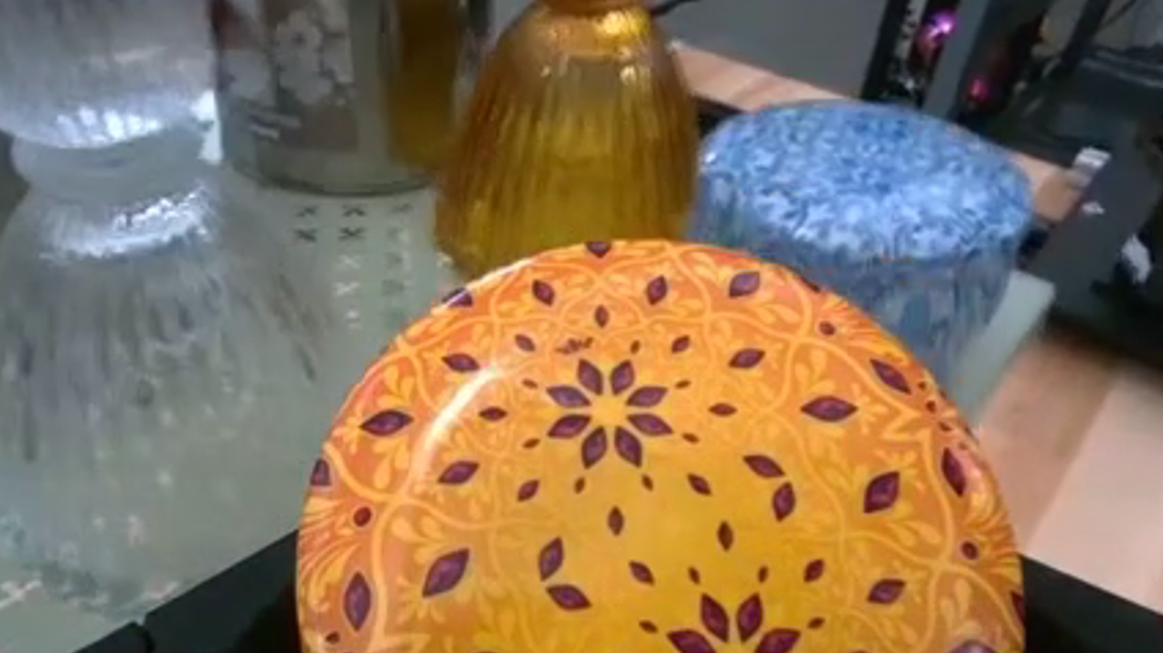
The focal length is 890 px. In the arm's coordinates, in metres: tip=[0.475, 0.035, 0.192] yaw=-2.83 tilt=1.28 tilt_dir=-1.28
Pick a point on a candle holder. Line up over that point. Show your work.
Candle holder: pixel (569, 144)
Going straight down, the gripper lands at: (628, 558)
Gap right in the picture ≈ -0.006 m
Gap up in the picture ≈ 0.109 m
Picture right, in the arm's axes = (cos(yaw), sin(yaw)) = (cos(-2.83), sin(-2.83)) = (-0.952, -0.307)
Picture up, in the arm's axes = (-sin(yaw), cos(yaw)) = (0.307, -0.952)
Move = gap right × picture right + gap up × picture up = -0.006 × (-0.952, -0.307) + 0.109 × (0.307, -0.952) = (0.039, -0.102) m
Target = tip + move = (0.475, 0.035) + (0.039, -0.102) = (0.514, -0.067) m
Length of the move = √(0.039² + (-0.102)²) = 0.109 m
Lined up before moving (within 0.02 m)? 0.109 ≥ 0.02, so no
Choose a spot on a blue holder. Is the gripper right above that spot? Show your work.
Blue holder: pixel (868, 198)
Going straight down, the gripper lands at: (628, 558)
Gap right in the picture ≈ 0.045 m
Gap up in the picture ≈ 0.067 m
Picture right, in the arm's axes = (cos(yaw), sin(yaw)) = (cos(-2.83), sin(-2.83)) = (-0.952, -0.307)
Picture up, in the arm's axes = (-sin(yaw), cos(yaw)) = (0.307, -0.952)
Move = gap right × picture right + gap up × picture up = 0.045 × (-0.952, -0.307) + 0.067 × (0.307, -0.952) = (-0.022, -0.078) m
Target = tip + move = (0.475, 0.035) + (-0.022, -0.078) = (0.453, -0.043) m
Length of the move = √((-0.022)² + (-0.078)²) = 0.081 m
Lined up (within 0.02 m)? 0.081 ≥ 0.02, so no
